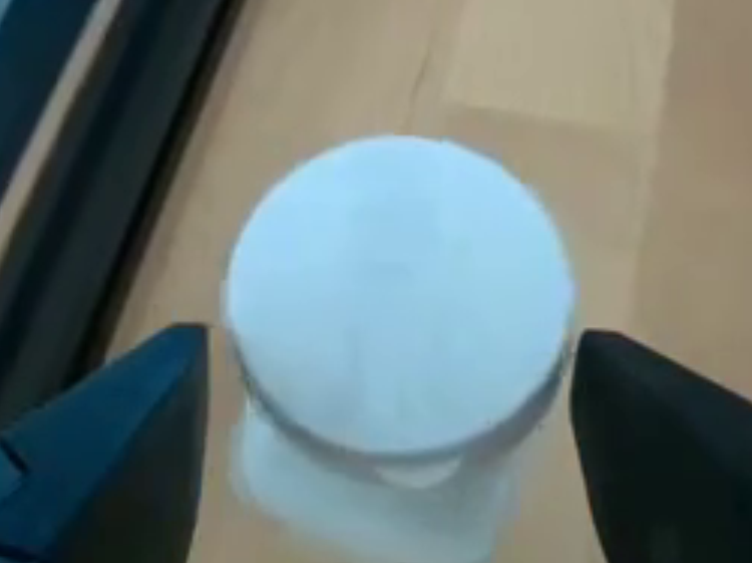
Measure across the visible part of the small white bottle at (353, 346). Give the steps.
True size ≈ 3.5 cm
Opposite edges: (223, 296), (540, 418)
Size in the image = √((540 - 223)² + (418 - 296)²) = 340 px
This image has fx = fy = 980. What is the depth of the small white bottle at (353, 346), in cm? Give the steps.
Distance = focal length · true size / size in the image = 980 · 3.5 / 340 = 10.1 cm
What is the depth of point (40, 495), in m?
0.067
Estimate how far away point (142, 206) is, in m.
0.204
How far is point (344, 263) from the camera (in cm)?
10.3
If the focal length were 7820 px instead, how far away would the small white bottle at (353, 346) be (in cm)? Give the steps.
Distance = focal length · true size / size in the image = 7820 · 3.5 / 340 = 80.5 cm
